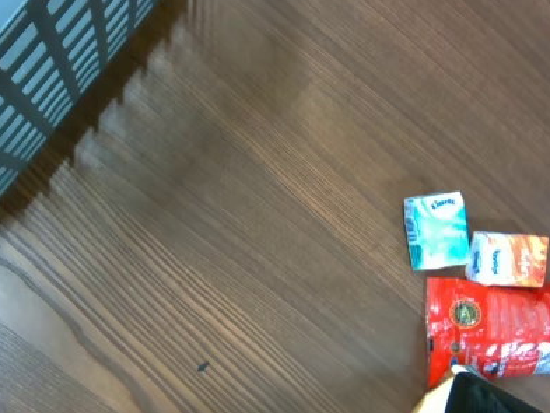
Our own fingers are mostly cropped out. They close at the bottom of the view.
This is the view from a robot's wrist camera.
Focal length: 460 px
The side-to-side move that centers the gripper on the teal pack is 20.8 cm to the right.
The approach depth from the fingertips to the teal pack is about 33.0 cm.
